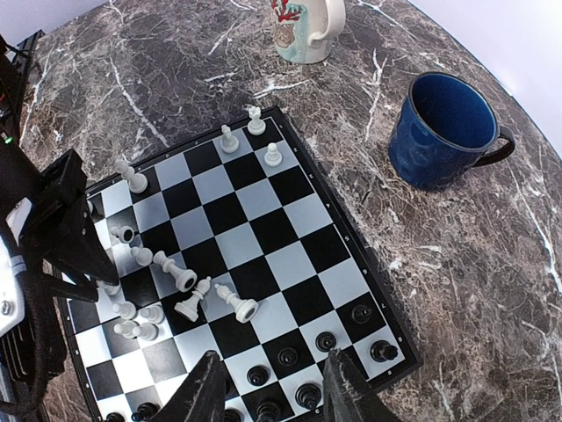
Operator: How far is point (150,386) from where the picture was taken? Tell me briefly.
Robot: The camera is 20.2 cm from point (150,386).
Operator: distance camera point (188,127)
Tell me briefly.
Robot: The camera is 31.8 cm from point (188,127).
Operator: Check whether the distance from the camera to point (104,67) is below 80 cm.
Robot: Yes.
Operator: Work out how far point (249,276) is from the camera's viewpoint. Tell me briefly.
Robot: Estimated at 23.5 cm.
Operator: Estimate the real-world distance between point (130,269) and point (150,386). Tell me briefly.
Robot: My estimate is 10.2 cm.
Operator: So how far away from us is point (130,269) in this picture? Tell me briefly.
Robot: Looks like 24.0 cm.
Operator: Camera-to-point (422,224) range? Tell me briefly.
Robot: About 26.4 cm.
